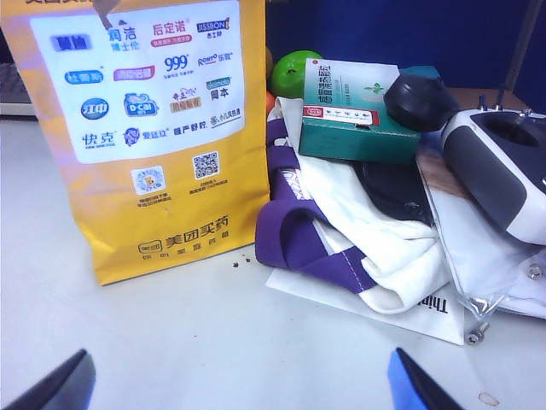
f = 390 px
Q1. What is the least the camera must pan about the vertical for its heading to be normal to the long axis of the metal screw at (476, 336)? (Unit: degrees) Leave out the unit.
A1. 33

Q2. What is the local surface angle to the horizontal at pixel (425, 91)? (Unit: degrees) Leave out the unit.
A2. 27

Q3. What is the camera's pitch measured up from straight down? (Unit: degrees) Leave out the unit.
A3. 56

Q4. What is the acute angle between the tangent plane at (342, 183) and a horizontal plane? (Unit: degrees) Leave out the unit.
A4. 18

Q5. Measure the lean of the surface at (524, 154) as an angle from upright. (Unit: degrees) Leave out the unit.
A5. 80

